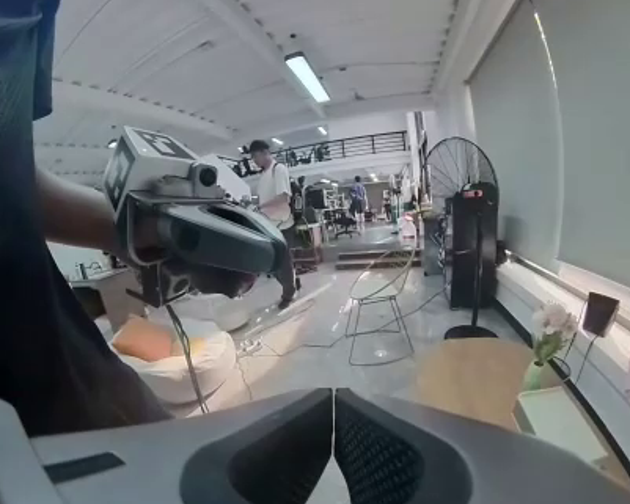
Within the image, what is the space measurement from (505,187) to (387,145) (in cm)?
310.4

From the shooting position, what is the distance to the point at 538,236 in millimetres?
1400

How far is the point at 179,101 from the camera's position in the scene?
2978mm

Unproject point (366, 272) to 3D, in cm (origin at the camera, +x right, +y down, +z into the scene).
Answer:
(81.4, 31.9, 364.8)

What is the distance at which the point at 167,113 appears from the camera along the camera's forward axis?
121.45 inches

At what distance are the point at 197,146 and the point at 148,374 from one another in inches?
188.09

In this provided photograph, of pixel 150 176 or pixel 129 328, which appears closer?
pixel 150 176

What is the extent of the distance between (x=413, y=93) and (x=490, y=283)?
346.5cm

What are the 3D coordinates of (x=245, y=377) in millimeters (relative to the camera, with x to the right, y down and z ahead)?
(-511, 890, 1542)

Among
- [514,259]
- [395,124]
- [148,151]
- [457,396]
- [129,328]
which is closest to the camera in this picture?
[148,151]

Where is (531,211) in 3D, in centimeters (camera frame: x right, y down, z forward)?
(174.9, -37.1, 147.6)

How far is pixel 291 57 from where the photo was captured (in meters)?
2.04

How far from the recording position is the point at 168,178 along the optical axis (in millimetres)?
212

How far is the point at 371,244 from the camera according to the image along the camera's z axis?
14.876ft

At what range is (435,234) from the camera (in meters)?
2.99

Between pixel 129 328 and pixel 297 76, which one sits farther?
pixel 297 76

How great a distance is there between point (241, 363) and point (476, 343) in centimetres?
163.4

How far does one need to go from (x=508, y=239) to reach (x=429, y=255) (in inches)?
48.89

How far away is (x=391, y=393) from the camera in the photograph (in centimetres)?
119.1

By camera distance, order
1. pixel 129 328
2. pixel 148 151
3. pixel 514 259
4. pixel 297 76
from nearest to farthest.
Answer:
pixel 148 151, pixel 129 328, pixel 514 259, pixel 297 76

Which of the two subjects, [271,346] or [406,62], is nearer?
[271,346]

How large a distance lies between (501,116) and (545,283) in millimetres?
1660

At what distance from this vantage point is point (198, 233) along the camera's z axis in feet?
0.61
